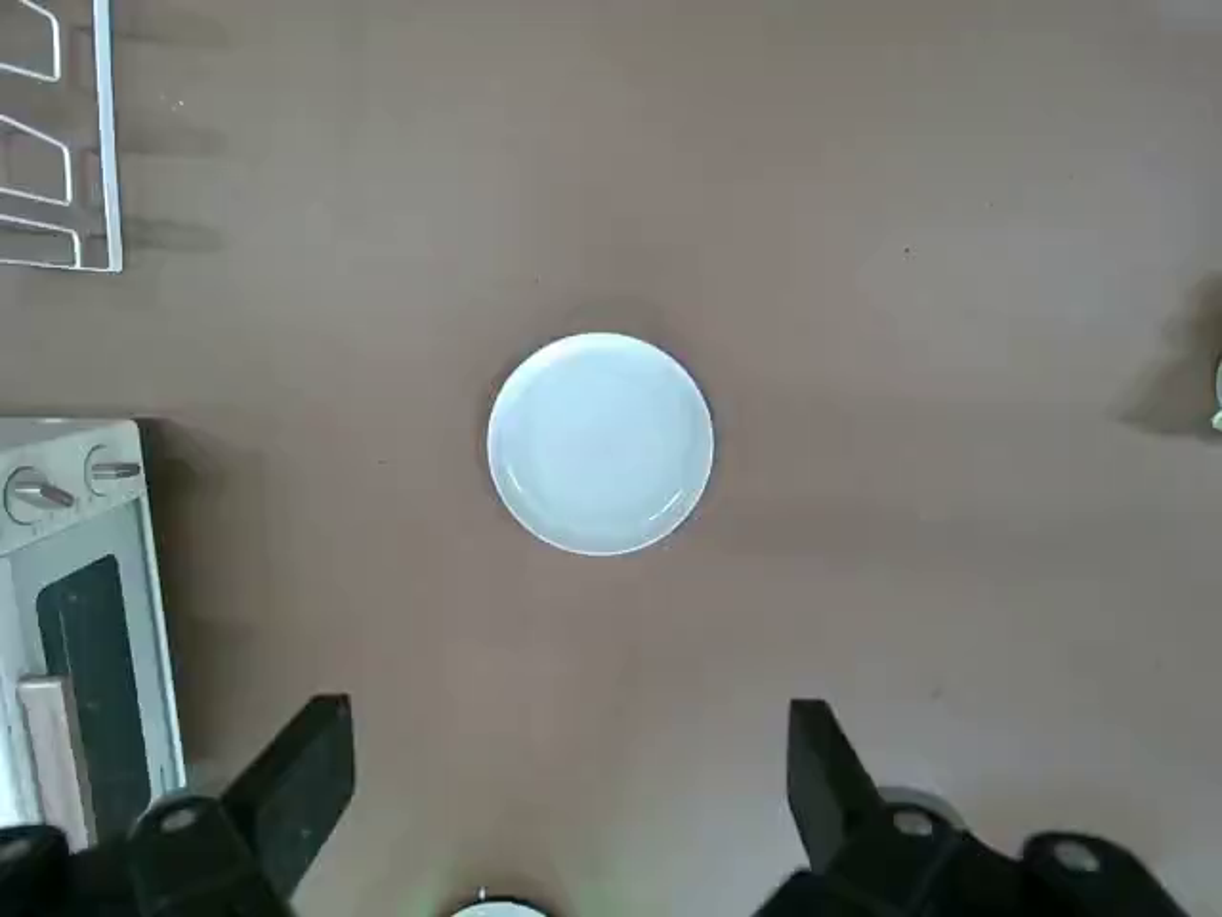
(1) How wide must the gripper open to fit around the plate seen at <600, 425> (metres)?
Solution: Just about 0.186 m.
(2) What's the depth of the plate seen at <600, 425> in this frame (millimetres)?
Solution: Approximately 616 mm.
